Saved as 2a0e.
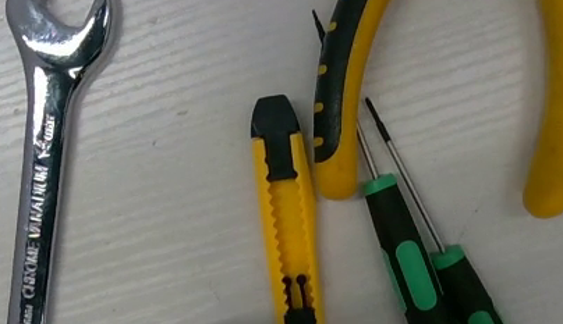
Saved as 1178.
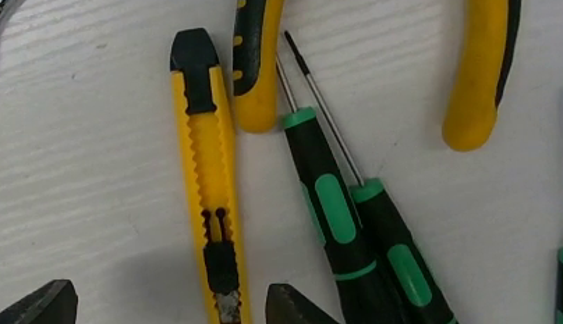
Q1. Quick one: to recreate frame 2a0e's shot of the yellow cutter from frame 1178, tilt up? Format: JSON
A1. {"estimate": "yes"}

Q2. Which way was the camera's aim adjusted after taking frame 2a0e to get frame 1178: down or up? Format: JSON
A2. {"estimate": "down"}

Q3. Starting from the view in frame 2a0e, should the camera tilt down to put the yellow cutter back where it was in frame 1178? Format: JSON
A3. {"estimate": "yes"}

